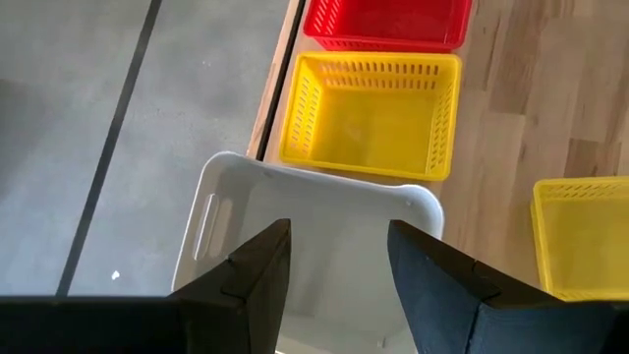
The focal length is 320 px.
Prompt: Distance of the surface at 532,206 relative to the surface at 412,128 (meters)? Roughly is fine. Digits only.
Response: 0.14

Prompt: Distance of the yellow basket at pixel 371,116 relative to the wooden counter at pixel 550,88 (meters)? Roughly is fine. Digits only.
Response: 0.19

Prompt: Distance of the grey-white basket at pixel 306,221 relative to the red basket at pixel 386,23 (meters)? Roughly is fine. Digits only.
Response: 0.25

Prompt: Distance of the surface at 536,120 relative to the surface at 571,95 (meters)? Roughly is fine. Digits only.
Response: 0.04

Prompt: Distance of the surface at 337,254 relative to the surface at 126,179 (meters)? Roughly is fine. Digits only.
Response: 1.54

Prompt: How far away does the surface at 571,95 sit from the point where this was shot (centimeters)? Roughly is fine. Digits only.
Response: 33

